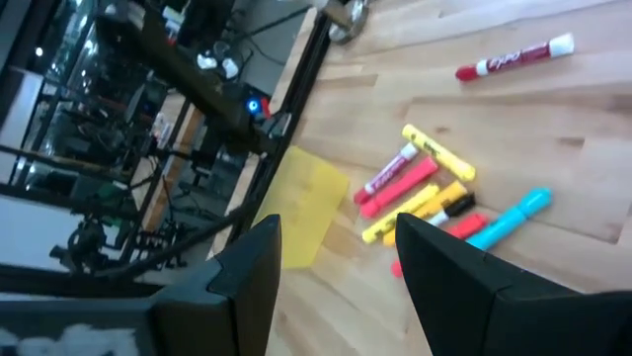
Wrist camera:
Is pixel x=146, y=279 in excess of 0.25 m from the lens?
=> Yes
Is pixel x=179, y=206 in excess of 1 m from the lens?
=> Yes
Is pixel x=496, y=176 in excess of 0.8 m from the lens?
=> No
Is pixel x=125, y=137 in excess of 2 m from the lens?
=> No
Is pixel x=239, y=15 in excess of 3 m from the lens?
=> Yes
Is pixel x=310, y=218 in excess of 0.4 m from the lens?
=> Yes
